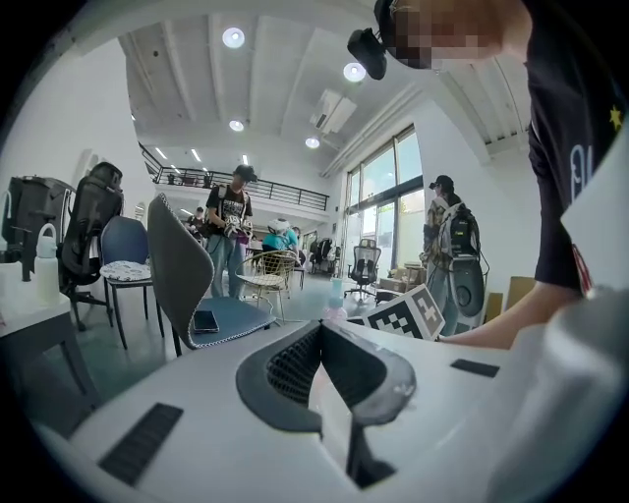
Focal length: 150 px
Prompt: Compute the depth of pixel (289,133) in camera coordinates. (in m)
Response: 4.957 m.

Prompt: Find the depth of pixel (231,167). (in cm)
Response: 543.2 cm.

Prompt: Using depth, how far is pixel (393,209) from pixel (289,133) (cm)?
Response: 492.0 cm.

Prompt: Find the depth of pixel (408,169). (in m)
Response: 2.996 m.

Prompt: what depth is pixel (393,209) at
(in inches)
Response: 135.9 in.

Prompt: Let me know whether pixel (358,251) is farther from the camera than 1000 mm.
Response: Yes.

